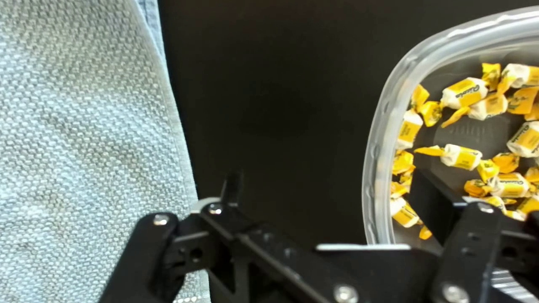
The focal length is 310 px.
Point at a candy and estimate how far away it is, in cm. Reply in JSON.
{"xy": [461, 157], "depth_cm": 21.4}
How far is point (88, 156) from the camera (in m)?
0.209
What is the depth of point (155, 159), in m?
0.211
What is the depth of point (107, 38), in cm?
18.7
